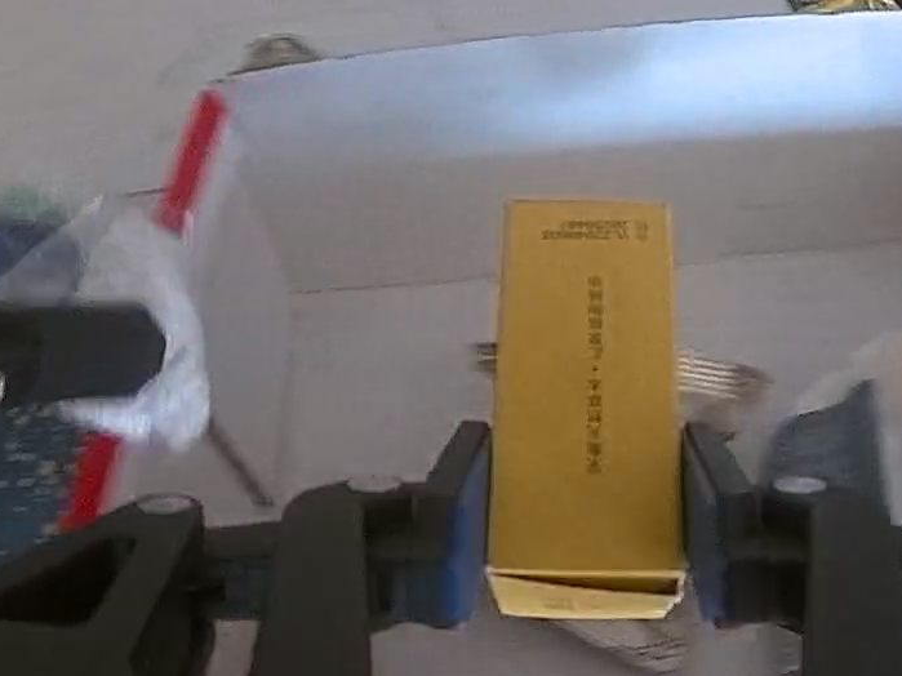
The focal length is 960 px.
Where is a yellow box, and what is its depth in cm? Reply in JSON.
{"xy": [586, 512], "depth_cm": 12.9}
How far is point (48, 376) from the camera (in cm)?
13.4
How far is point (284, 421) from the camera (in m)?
0.338
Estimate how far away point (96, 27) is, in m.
0.549
